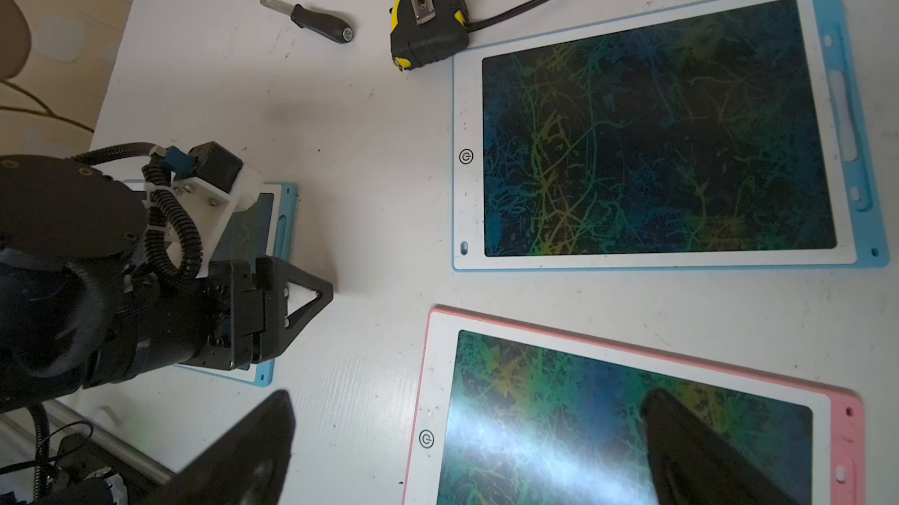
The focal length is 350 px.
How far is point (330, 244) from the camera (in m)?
0.337
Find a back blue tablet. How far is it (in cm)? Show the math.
Pixel: (655, 128)
Edge pixels: (668, 8), (670, 268)
Apparent size = √((670 − 668)² + (268 − 8)²) = 260 px
True size ≈ 18.8 cm
Distance = focal length × true size ÷ apparent size = 350 × 18.8 ÷ 260 = 25.3 cm
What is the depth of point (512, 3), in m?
0.318
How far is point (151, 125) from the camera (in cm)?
44.6
